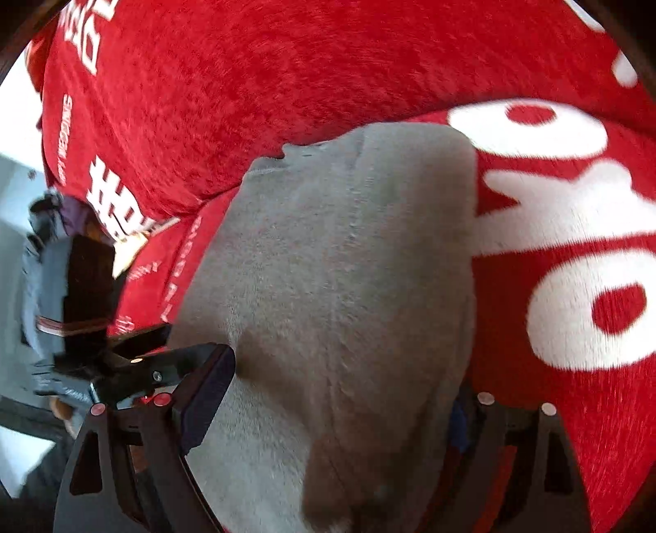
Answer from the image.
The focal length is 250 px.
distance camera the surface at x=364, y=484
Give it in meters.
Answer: Approximately 0.077 m
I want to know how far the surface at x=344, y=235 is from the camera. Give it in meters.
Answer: Approximately 0.132 m
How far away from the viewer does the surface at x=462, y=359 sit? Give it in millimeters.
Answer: Approximately 85 mm
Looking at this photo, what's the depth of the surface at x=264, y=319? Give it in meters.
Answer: Approximately 0.138 m
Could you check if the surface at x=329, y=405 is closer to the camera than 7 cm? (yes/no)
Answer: No
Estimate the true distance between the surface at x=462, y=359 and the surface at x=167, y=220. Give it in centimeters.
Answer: Approximately 67.2 cm
